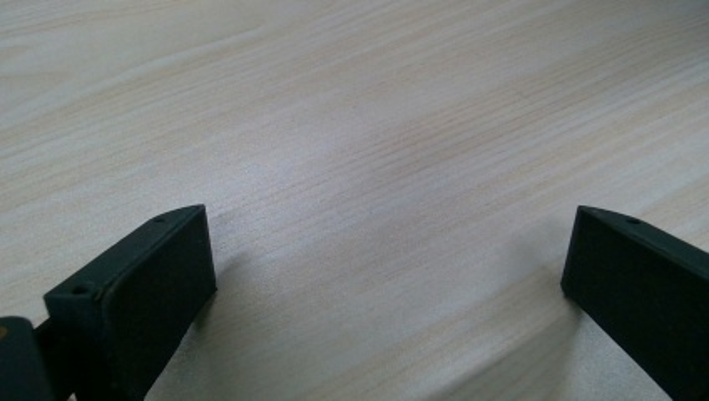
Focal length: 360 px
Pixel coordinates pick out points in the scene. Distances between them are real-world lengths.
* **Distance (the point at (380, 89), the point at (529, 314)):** 8.6 cm
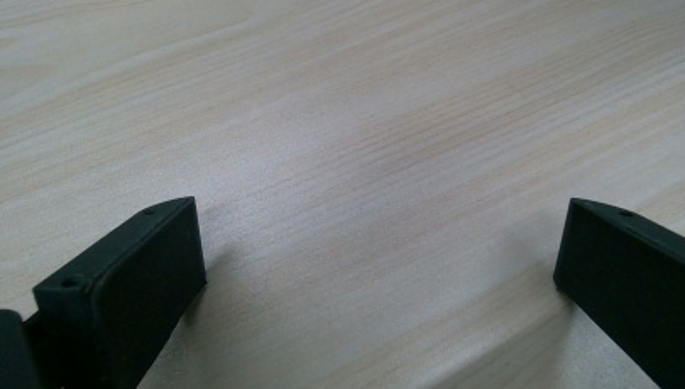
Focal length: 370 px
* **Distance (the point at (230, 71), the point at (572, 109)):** 11.9 cm
